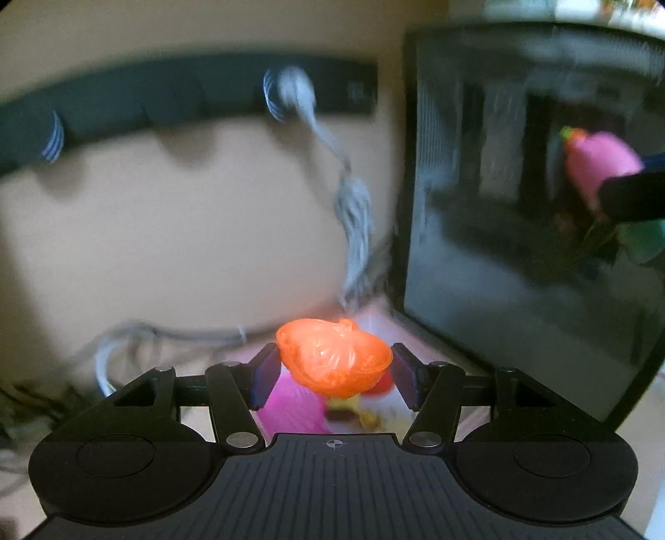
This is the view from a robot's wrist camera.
Let me know the depth of the pink cardboard box at 375,322. approx. 37.3 cm
Could you figure out which of the orange translucent plastic toy basket at 333,360 and the surface at 280,41 is farther away? the surface at 280,41
Who is nearer to the camera, the surface at 272,479 or the surface at 310,220? the surface at 272,479
Could you figure out which of the surface at 557,119 and the surface at 374,97 is farther away? the surface at 374,97
Give the depth of the surface at 309,153 relative to the camera. approx. 36.1 cm
Please report the distance between the lens and the surface at 464,352. approx. 35.0 cm
